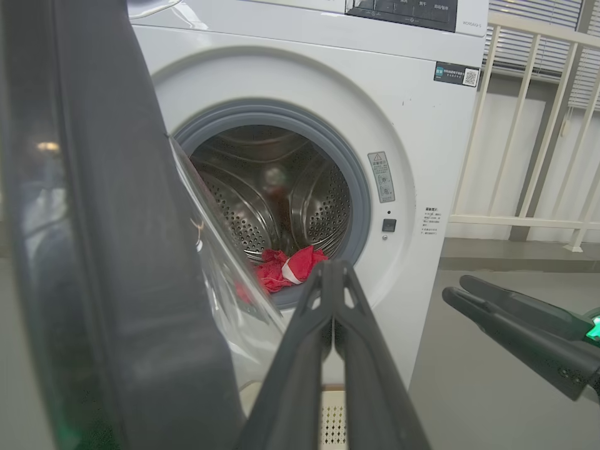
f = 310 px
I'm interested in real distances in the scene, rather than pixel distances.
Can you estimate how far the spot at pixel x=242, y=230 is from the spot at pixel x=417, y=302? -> 524 mm.
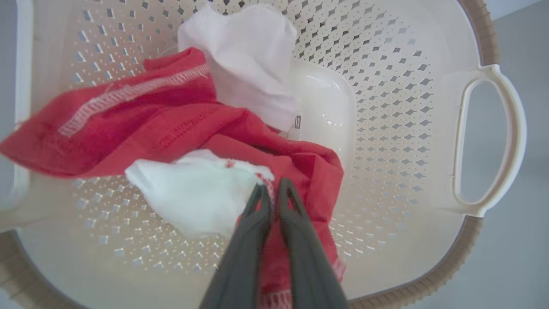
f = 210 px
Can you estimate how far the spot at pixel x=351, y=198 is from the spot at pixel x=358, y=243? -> 48 mm.
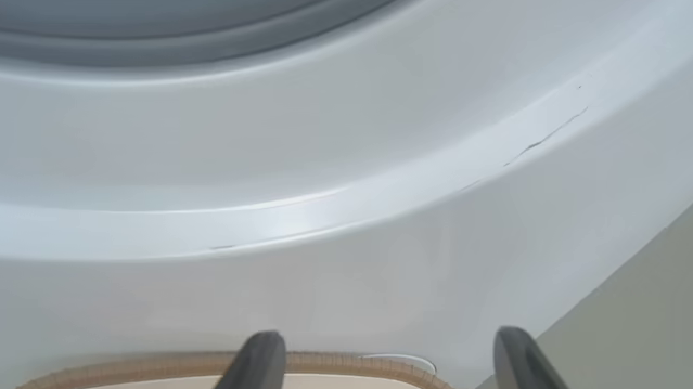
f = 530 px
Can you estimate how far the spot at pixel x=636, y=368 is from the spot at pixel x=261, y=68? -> 587 mm.
